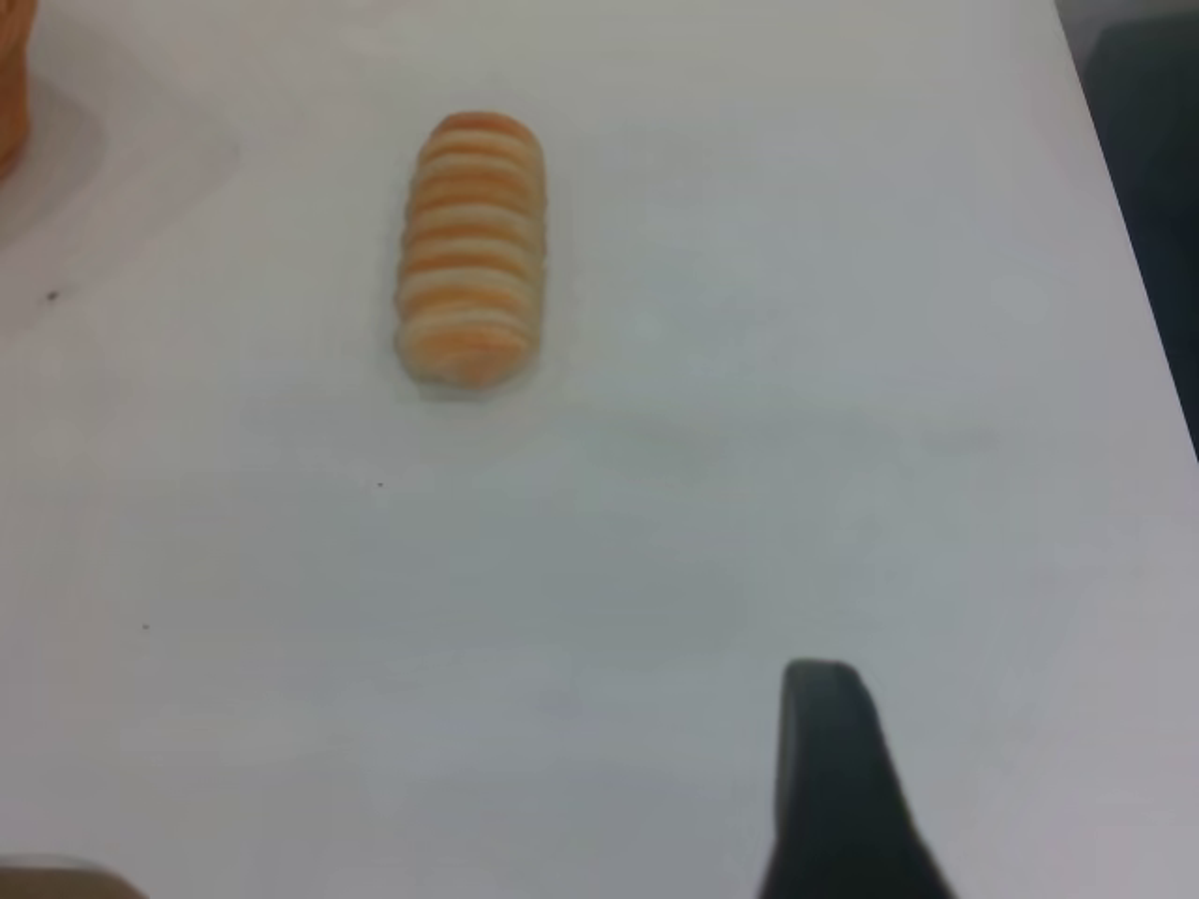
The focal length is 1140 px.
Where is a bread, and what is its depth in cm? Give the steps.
Position in the image: (471, 253)
Edge pixels: (402, 244), (545, 257)
Size in the image = √((545 - 402)² + (257 - 244)²) = 144 px
Physical size ≈ 6.3 cm
Distance from the camera = focal length × physical size / size in the image = 1140 × 6.3 / 144 = 49.9 cm
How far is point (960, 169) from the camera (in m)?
0.59
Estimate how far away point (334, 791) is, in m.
0.41
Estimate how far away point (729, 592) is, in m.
0.46
